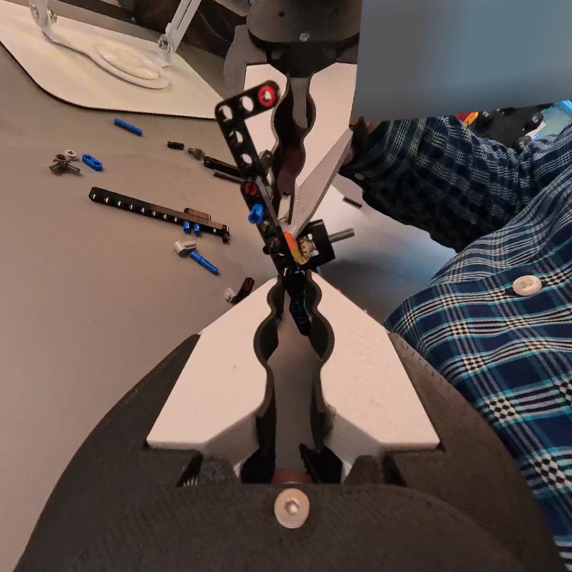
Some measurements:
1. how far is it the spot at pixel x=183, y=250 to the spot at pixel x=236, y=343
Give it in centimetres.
~15.3 centimeters
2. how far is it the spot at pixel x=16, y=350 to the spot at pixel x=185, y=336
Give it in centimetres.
~8.0 centimeters
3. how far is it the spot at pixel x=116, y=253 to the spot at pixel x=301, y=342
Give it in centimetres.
~14.6 centimeters
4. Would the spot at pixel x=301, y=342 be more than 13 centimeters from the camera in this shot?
yes
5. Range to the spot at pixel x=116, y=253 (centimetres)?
The camera is 20.2 centimeters from the spot at pixel x=116, y=253.
